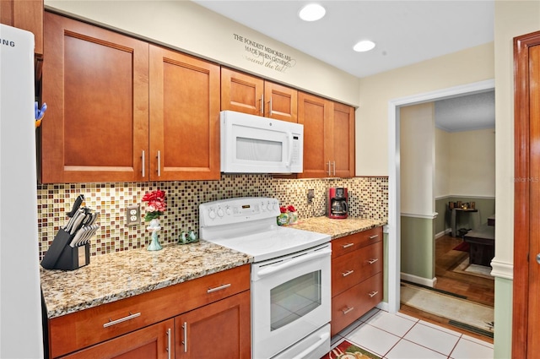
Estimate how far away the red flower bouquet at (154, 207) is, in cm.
169.3
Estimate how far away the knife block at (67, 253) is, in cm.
135.9
